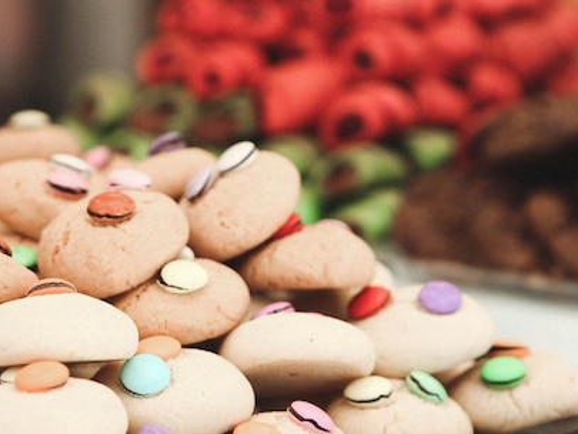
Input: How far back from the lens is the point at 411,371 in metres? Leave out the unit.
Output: 0.521
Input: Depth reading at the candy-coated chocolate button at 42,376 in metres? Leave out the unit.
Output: 0.443
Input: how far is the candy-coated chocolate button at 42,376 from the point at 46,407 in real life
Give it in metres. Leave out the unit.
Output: 0.012
